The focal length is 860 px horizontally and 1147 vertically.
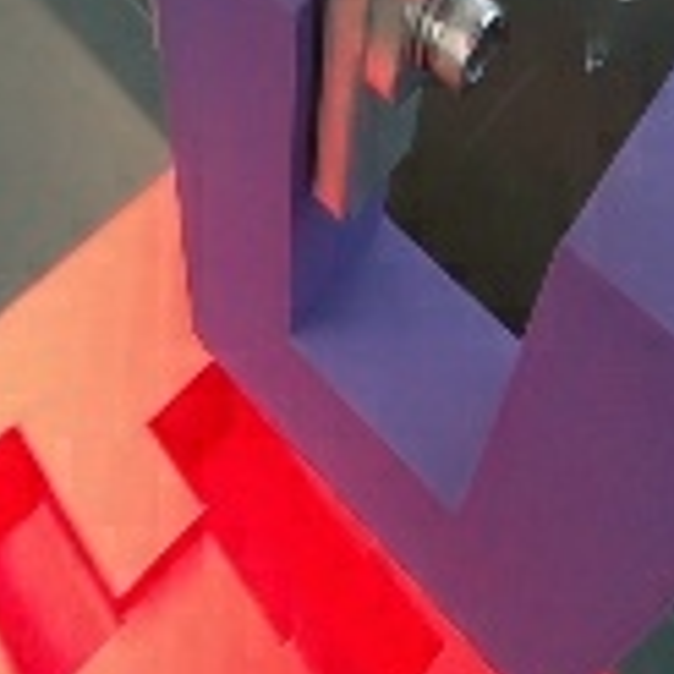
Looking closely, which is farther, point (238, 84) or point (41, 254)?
point (41, 254)

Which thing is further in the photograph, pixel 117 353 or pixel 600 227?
pixel 117 353

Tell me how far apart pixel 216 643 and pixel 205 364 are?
2.81 inches

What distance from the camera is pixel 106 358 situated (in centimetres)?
29.4

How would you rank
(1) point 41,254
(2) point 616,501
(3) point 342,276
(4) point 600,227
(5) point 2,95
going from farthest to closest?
(5) point 2,95 > (1) point 41,254 > (3) point 342,276 > (2) point 616,501 > (4) point 600,227

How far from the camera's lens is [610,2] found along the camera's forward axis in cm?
27.3

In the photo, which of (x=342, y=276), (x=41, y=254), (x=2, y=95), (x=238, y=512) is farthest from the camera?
(x=2, y=95)

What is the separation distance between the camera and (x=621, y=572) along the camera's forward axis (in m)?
0.134

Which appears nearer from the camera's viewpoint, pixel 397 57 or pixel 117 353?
pixel 397 57

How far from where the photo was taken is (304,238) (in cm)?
15.3

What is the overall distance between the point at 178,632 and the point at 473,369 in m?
0.136

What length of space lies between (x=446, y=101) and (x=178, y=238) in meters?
0.110

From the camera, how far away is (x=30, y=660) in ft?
0.960

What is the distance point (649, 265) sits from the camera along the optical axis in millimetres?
103

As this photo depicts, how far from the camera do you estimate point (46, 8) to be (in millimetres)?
442

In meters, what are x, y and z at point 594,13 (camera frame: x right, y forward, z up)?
(0.082, 0.280, 0.078)

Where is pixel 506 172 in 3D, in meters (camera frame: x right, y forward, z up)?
(0.062, 0.323, 0.046)

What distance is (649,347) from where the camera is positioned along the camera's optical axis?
103 millimetres

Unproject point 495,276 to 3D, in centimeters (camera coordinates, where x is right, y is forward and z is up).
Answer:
(6.1, 34.1, 1.8)

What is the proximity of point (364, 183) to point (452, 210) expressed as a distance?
208 millimetres

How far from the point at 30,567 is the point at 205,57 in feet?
0.715

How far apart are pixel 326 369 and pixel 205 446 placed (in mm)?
163

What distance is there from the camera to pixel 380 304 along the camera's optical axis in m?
0.177
